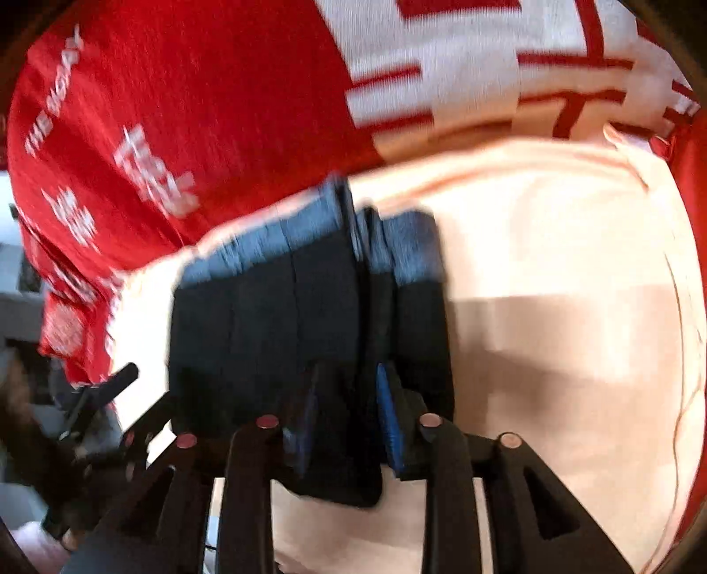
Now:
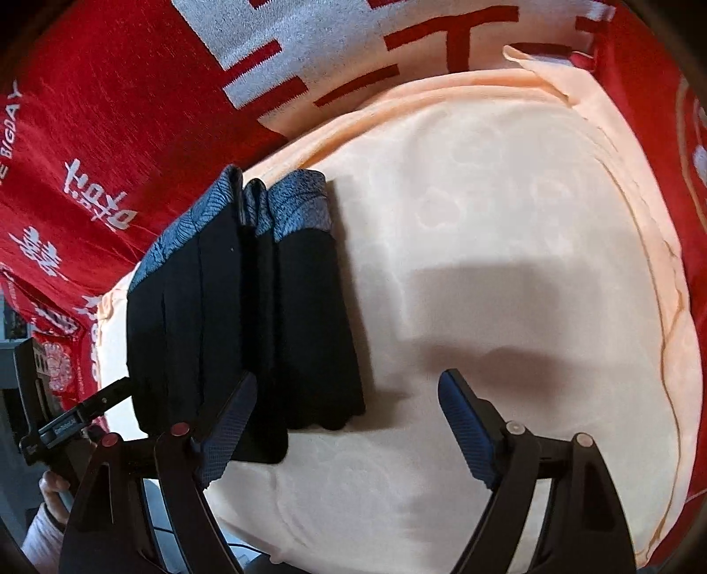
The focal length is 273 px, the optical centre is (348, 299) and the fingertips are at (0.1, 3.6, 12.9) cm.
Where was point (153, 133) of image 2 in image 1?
[247, 122]
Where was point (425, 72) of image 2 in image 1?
[533, 132]
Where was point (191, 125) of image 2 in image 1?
[296, 124]
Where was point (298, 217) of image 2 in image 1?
[419, 262]
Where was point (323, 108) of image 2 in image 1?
[432, 142]
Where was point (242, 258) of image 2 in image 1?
[359, 296]
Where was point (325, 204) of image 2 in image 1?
[439, 250]
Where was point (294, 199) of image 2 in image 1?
[415, 241]
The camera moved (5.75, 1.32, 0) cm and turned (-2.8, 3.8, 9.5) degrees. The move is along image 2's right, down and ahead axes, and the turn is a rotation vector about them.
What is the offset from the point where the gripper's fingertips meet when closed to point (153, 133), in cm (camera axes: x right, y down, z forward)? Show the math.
Same point in image 1: (247, 122)
Lens distortion: too large to triangulate
Estimated depth ≈ 15.6 cm
Right of the camera ≈ -16.8 cm
Down from the camera ≈ -14.3 cm
From the fingertips = (right, down, depth) - fingertips = (-16.8, -14.3, 15.6) - (0.1, 3.6, 12.9) = (-16.9, -17.9, 2.7) cm
Between the fingers? no
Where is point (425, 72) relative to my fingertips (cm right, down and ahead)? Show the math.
Same point in image 1: (533, 132)
Lens distortion: too large to triangulate
Estimated depth ≈ 15.8 cm
Right of the camera ≈ 6.3 cm
Down from the camera ≈ -18.5 cm
From the fingertips = (right, down, depth) - fingertips = (6.3, -18.5, 15.8) - (0.1, 3.6, 12.9) = (6.2, -22.1, 2.9) cm
Between the fingers? no
